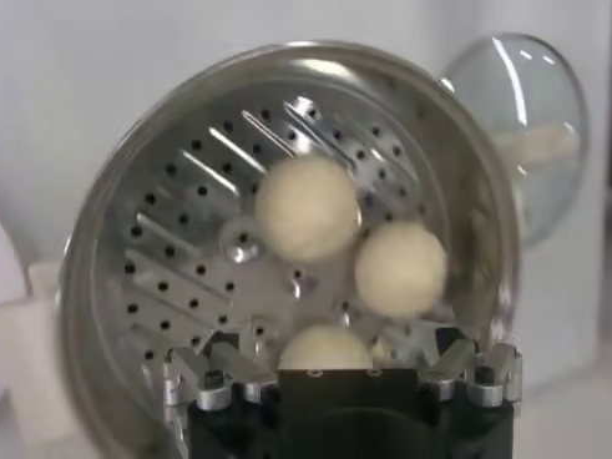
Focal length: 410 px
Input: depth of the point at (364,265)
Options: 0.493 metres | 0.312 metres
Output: 0.312 metres
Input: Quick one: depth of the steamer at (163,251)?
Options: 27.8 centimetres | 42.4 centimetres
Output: 27.8 centimetres
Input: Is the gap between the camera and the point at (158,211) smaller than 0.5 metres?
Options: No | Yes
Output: Yes
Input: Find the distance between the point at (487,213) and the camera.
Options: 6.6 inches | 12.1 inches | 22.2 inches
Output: 12.1 inches
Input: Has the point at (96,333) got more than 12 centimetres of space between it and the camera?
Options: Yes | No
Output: Yes
